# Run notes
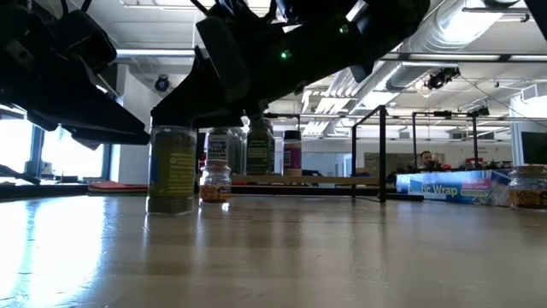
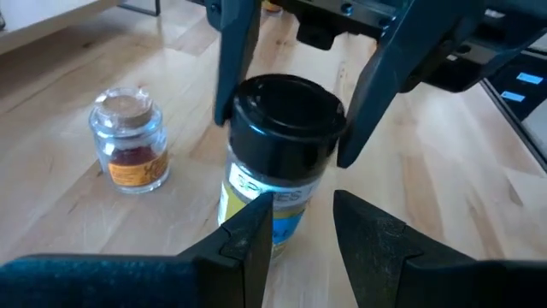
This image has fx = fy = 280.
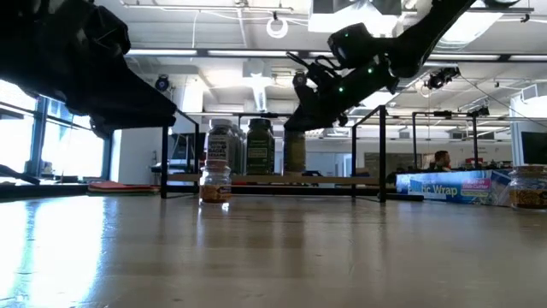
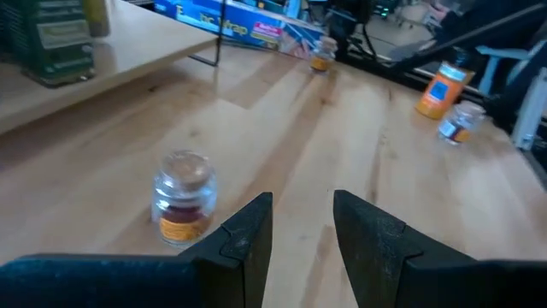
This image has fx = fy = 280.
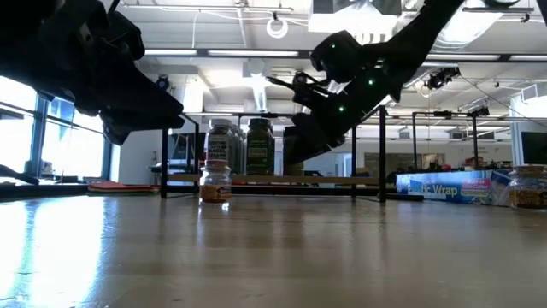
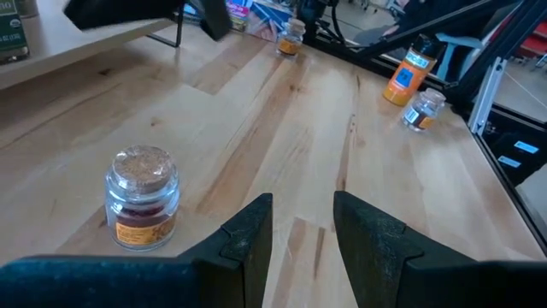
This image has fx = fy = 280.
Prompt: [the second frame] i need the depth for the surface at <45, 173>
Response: 0.182 m.

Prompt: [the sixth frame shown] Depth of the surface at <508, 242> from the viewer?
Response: 0.293 m.

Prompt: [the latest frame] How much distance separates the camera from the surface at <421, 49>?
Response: 0.437 m.

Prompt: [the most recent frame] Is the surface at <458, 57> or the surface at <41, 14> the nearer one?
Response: The surface at <41, 14>.

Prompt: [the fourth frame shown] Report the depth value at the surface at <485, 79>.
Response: 0.571 m.

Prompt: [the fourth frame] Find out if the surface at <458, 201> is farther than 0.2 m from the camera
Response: Yep.

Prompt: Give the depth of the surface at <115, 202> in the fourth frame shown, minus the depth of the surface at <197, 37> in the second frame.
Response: -0.162 m.

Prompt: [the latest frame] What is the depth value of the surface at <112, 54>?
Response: 0.336 m.

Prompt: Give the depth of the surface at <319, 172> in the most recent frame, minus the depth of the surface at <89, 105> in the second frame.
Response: 0.049 m.

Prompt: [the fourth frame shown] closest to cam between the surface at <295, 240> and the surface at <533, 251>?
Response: The surface at <295, 240>.

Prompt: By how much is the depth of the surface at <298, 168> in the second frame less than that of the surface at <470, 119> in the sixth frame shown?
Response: 0.415 m.

